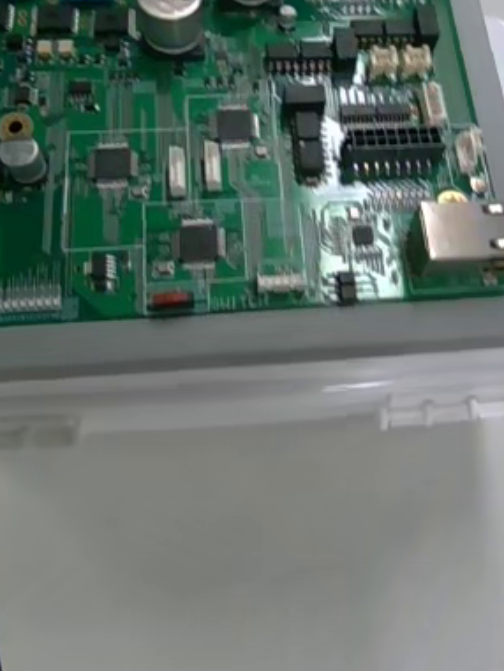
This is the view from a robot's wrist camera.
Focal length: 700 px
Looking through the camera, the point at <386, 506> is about 31.5 centimeters away.
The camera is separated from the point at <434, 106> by 18.9 centimeters.
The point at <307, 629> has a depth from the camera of 30.0 centimeters.
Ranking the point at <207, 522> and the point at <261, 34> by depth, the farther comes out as the point at <207, 522>.
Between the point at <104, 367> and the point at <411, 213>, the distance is 9.0 centimeters.
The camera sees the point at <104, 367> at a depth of 17.6 centimeters.
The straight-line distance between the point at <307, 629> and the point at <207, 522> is 6.2 centimeters.
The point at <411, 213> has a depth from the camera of 18.4 centimeters.
